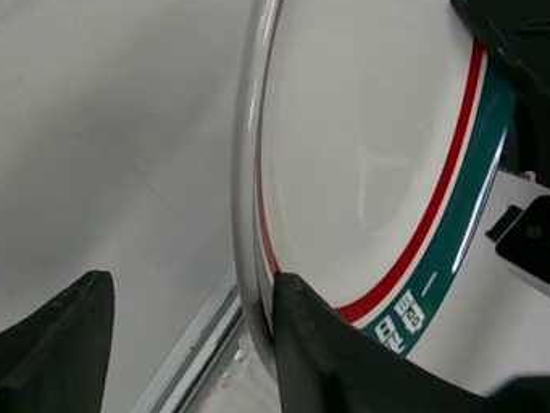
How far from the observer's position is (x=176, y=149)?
43.1 cm

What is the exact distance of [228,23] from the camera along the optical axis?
0.467 metres

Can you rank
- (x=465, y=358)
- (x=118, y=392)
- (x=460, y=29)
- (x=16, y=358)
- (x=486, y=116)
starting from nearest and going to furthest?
(x=16, y=358)
(x=460, y=29)
(x=486, y=116)
(x=118, y=392)
(x=465, y=358)

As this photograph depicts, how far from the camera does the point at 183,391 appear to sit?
41.9 centimetres

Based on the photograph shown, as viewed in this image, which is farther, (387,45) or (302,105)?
(387,45)

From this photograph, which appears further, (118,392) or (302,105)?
(118,392)

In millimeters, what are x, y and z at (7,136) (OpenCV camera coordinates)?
(-156, -41, 354)

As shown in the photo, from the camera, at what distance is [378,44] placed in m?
0.209

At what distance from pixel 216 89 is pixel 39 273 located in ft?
0.603

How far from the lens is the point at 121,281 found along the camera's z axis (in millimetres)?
397

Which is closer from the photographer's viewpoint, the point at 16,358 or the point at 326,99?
the point at 16,358

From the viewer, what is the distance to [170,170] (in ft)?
1.397

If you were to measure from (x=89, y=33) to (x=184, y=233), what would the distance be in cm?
14.5

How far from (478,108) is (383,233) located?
74 millimetres

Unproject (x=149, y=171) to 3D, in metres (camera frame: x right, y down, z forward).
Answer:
(-0.084, -0.023, 0.415)

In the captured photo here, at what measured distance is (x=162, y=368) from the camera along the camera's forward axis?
1.346ft

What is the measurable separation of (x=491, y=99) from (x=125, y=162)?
0.754 feet

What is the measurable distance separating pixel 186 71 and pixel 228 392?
227 mm

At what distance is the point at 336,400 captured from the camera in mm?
77

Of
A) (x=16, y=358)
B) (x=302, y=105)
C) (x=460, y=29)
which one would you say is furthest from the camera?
(x=460, y=29)

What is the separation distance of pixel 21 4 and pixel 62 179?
0.353 ft

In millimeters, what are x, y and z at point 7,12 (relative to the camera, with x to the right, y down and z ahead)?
(-158, -115, 359)

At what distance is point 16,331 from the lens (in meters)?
0.101
